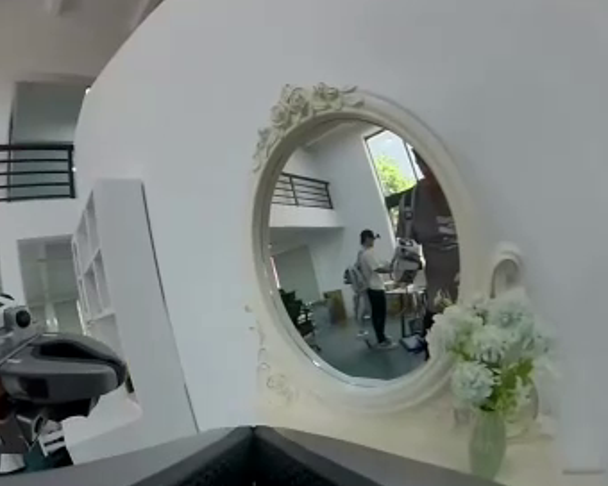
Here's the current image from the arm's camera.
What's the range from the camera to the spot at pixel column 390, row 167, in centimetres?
It's roughly 50.0 cm from the lens.
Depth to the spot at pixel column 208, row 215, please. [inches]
33.4 in from the camera.
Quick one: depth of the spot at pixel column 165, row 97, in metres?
Estimated at 1.014 m.
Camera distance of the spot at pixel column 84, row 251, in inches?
Depth: 52.6 in.
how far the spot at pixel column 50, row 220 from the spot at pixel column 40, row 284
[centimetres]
They're about 90.7 cm apart.
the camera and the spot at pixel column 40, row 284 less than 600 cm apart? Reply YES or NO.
YES
